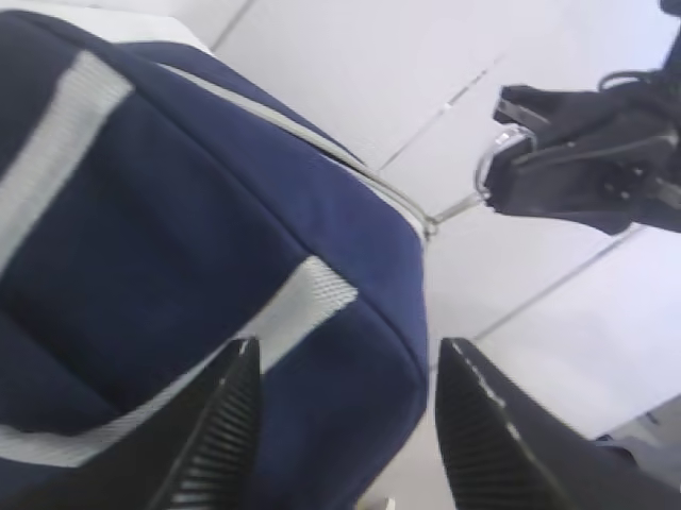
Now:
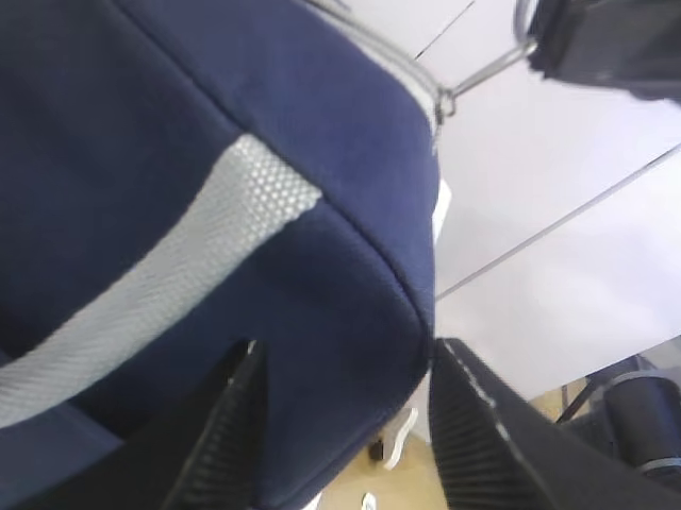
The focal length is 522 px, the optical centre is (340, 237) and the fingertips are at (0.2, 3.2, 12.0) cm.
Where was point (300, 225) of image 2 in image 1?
[344, 313]
